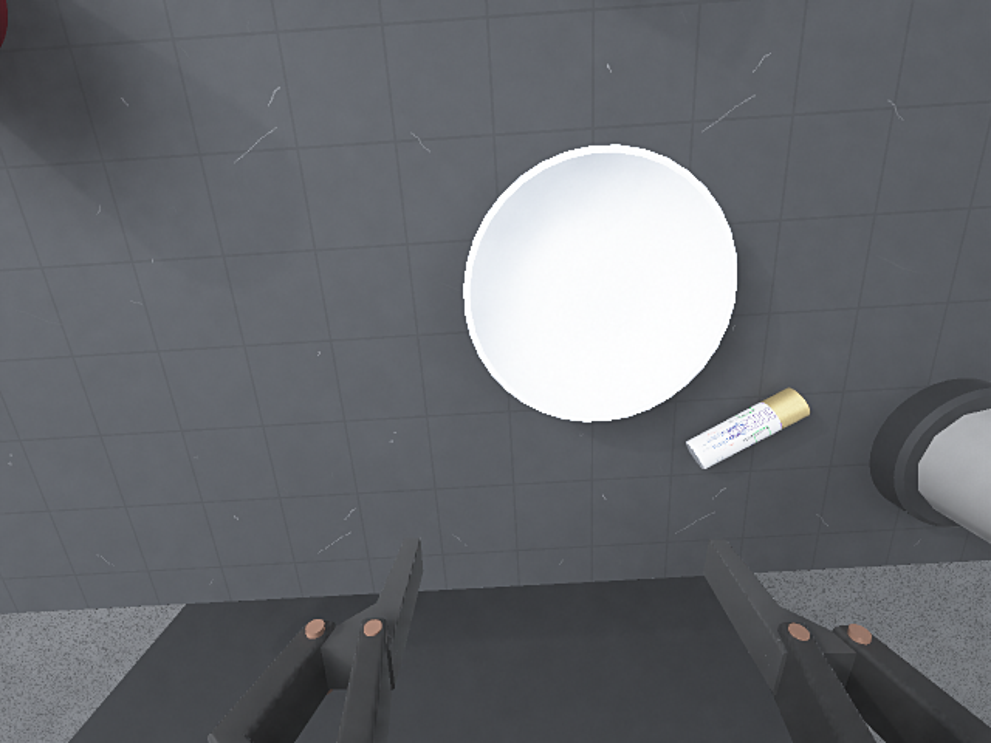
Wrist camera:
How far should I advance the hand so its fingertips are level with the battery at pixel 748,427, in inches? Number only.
4.0

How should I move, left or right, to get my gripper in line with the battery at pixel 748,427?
right

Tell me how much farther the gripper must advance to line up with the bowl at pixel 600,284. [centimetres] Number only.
11.5

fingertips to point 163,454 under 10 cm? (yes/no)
no

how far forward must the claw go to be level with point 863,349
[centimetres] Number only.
12.2

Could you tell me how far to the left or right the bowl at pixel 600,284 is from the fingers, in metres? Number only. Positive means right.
0.031

